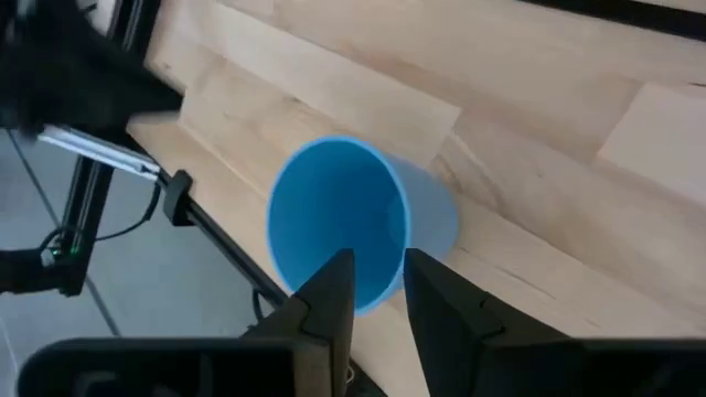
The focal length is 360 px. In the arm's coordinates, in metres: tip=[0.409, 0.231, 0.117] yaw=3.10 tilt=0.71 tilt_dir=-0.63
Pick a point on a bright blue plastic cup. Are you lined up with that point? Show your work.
Bright blue plastic cup: at (337, 215)
Where the gripper would land if lowered vertically: (489, 235)
Gap right in the image ≈ -0.073 m
Gap up in the image ≈ 0.011 m
Image right, in the arm's axes = (cos(yaw), sin(yaw)) = (cos(3.10), sin(3.10)) = (-0.999, 0.042)
Image up, in the arm's axes = (-sin(yaw), cos(yaw)) = (-0.042, -0.999)
Move = gap right * image right + gap up * image up = -0.073 * (-0.999, 0.042) + 0.011 * (-0.042, -0.999) = (0.072, -0.014) m
Goal = tip + move = (0.409, 0.231) + (0.072, -0.014) = (0.481, 0.217) m
Distance to move = sqrt(0.072^2 + (-0.014)^2) = 0.073 m
Lined up (within 0.02 m)? 0.073 >= 0.02, so no
